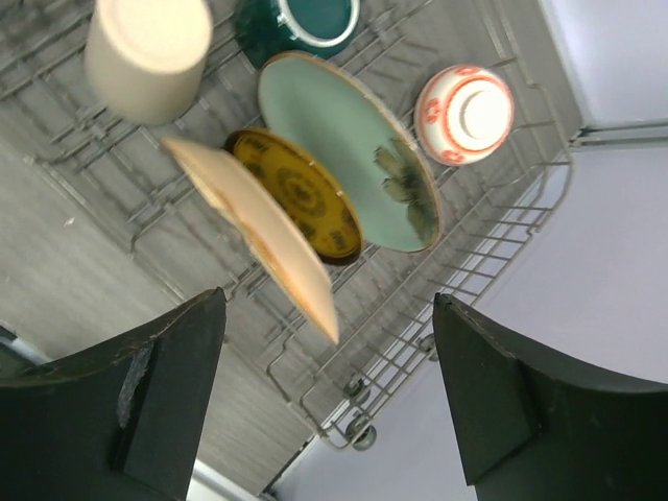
axial distance tip to the yellow plate at <303, 187> (cm): 18.4
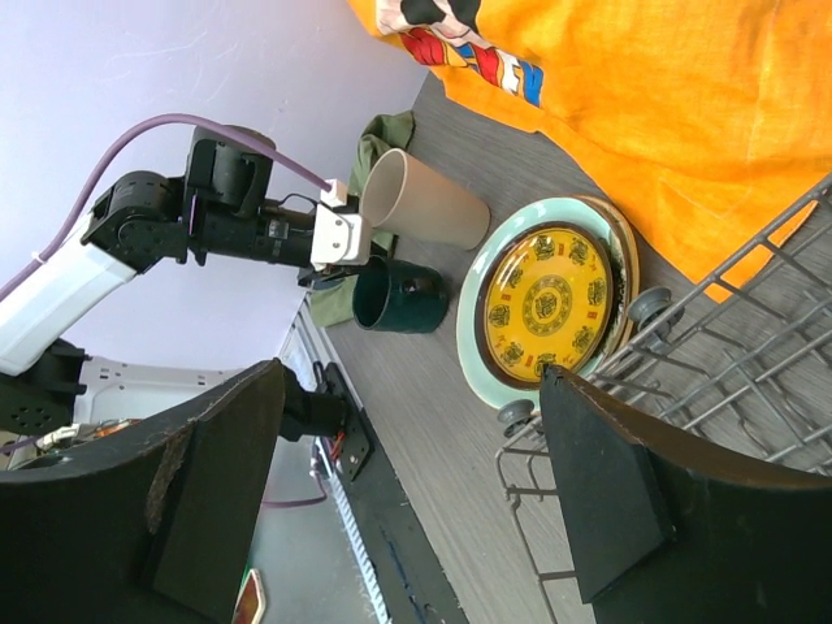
axial distance tip to the beige cup (cm): 32.8
